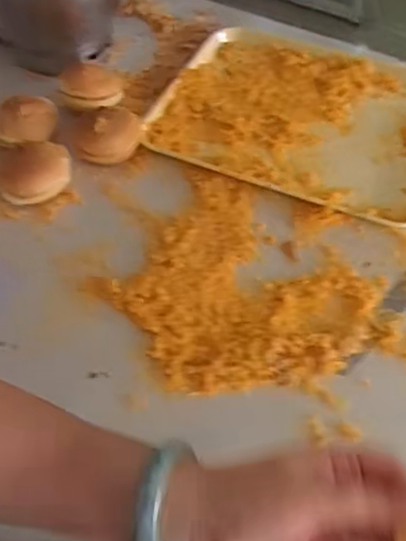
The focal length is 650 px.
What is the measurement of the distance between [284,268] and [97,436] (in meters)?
0.367

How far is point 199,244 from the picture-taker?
741mm

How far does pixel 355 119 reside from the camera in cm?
85.8

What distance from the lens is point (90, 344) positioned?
0.679m

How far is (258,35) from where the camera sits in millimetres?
956

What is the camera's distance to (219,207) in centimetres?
77.5

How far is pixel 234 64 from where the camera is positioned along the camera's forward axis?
0.937 m

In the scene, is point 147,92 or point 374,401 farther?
point 147,92

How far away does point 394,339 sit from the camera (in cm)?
65.7

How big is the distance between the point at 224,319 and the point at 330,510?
0.338 m

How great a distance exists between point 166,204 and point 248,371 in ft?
0.804

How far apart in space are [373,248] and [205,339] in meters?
0.226

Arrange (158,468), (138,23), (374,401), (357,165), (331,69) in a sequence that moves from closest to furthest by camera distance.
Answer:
(158,468) → (374,401) → (357,165) → (331,69) → (138,23)

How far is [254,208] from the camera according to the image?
30.37 inches

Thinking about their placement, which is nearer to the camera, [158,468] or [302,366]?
[158,468]

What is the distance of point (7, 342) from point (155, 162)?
11.33 inches

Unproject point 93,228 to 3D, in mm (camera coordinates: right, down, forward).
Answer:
(-127, -50, 770)

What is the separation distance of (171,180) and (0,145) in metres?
0.224

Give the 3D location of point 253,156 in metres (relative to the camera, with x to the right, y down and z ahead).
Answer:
(0.065, -0.147, 0.821)

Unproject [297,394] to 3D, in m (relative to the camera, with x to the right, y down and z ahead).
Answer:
(0.094, 0.122, 0.637)

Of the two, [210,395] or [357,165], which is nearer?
[210,395]

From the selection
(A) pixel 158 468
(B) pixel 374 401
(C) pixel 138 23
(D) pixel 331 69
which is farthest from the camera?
(C) pixel 138 23

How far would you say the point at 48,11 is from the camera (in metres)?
0.825
